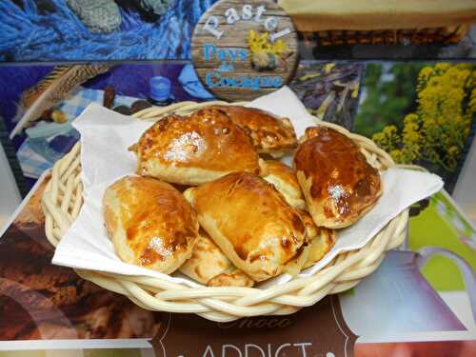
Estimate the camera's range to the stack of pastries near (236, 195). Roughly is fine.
51cm
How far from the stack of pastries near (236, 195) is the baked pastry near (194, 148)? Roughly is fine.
7cm
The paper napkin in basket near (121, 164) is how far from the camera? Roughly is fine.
61cm
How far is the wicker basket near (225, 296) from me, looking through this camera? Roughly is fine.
46cm
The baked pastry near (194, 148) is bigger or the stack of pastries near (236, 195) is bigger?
the stack of pastries
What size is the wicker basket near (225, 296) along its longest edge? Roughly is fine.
25cm
